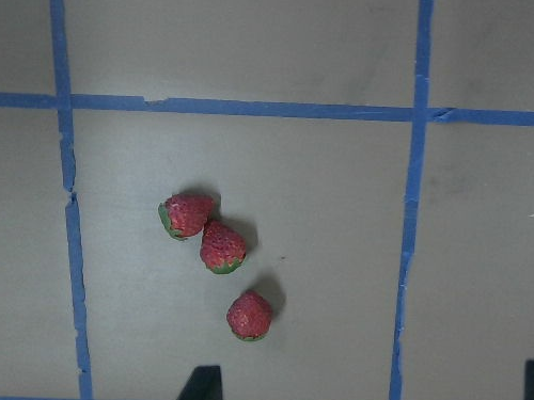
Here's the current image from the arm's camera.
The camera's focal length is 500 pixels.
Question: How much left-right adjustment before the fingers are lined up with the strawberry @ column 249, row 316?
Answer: Approximately 0.072 meters left.

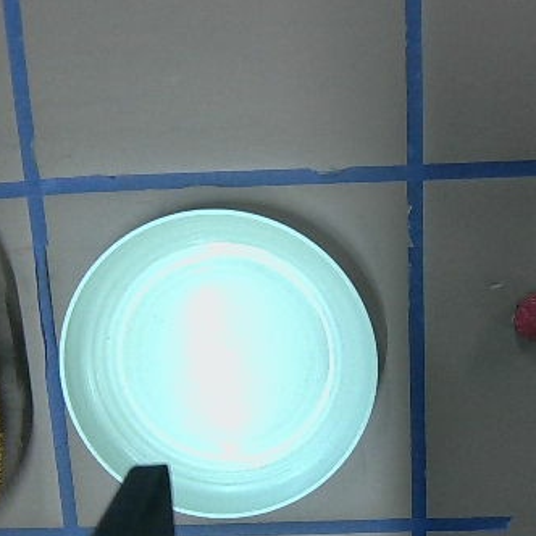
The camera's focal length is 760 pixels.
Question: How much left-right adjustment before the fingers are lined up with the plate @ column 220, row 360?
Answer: Approximately 0.097 meters left.

